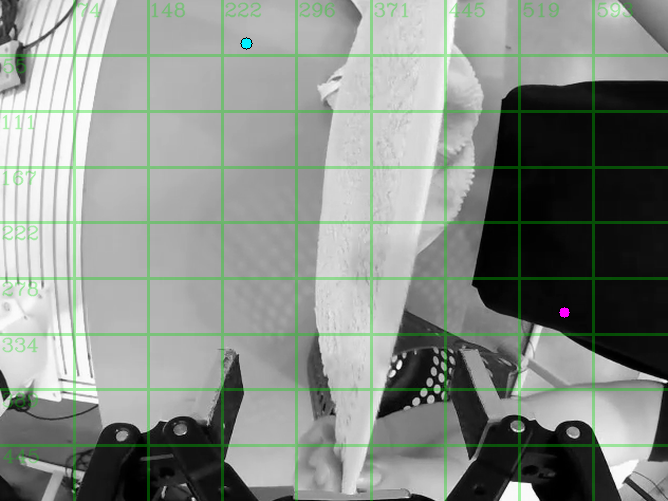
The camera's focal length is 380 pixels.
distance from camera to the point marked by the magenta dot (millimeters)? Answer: 471mm.
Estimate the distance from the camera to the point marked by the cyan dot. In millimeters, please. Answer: 449mm.
